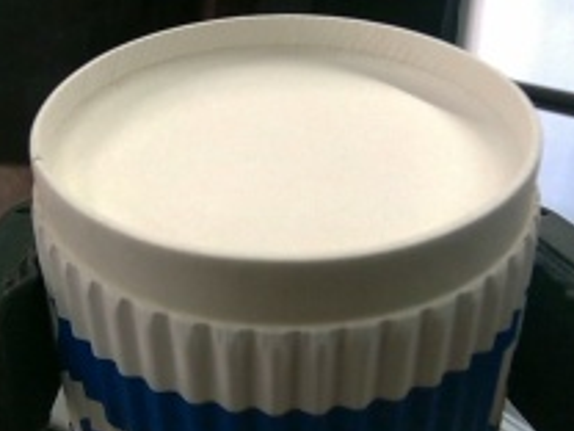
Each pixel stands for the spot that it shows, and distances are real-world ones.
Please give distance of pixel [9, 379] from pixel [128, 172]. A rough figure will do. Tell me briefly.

I'd say 3 cm.

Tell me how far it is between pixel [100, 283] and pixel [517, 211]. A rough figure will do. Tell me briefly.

It's about 4 cm.

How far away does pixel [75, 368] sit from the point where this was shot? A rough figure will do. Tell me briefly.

Looks like 7 cm.

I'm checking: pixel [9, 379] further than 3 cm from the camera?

yep

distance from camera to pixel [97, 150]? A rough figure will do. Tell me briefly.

It's roughly 7 cm from the lens.

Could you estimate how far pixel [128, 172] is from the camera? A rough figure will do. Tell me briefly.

Its depth is about 7 cm.

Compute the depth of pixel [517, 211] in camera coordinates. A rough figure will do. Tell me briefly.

The depth is 6 cm.

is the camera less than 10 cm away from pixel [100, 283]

yep

